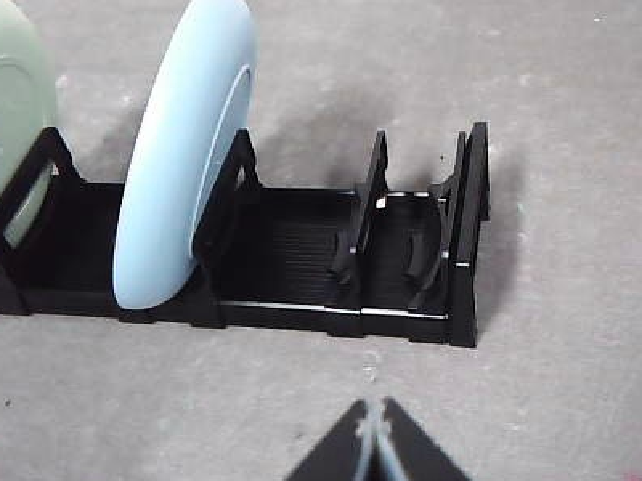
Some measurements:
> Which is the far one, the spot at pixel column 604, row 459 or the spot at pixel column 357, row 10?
spot at pixel column 357, row 10
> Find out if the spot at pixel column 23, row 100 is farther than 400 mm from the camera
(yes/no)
Yes
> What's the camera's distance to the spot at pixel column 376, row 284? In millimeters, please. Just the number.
468
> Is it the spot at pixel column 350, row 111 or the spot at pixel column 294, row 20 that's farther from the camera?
spot at pixel column 294, row 20
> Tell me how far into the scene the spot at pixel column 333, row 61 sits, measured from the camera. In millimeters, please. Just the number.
656
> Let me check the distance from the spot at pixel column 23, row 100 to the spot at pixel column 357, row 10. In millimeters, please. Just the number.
336
